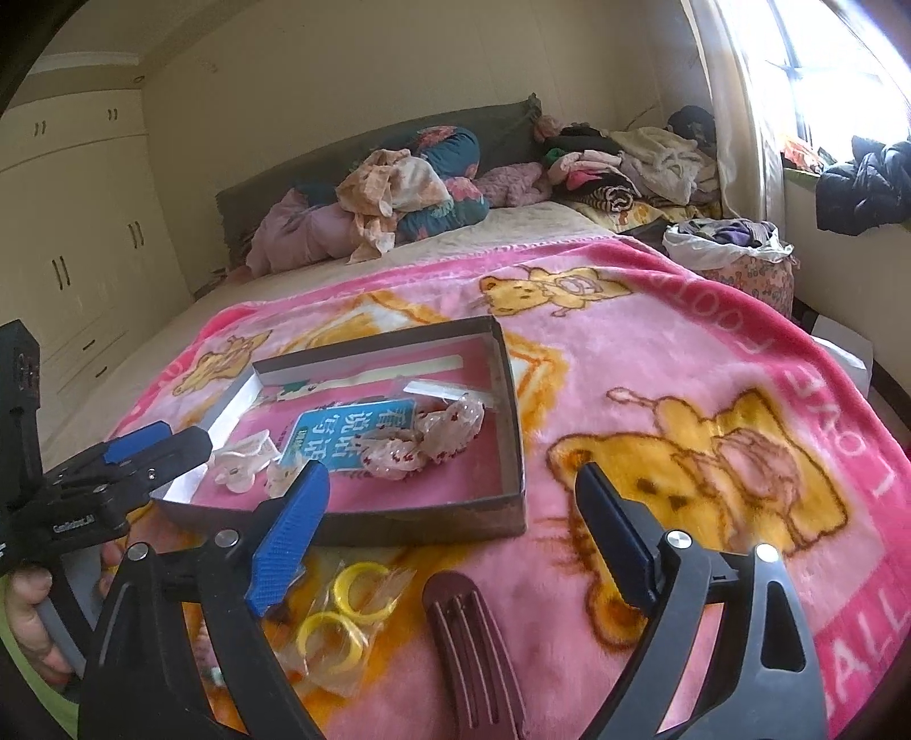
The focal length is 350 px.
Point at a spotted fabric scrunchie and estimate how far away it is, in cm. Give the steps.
Pixel: (433, 439)
Edge pixels: (363, 465), (484, 416)
Span in the image = √((484 − 363)² + (465 − 416)²) = 131 px
Real span ≈ 7.9 cm
Distance from the camera = focal length × real span ÷ span in the image = 350 × 7.9 ÷ 131 = 21.1 cm
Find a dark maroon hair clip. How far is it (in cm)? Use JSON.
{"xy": [473, 644], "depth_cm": 12.8}
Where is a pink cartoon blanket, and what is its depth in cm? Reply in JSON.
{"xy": [684, 399], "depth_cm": 23.4}
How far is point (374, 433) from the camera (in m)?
0.256
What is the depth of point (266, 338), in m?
0.566
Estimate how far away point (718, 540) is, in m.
0.132
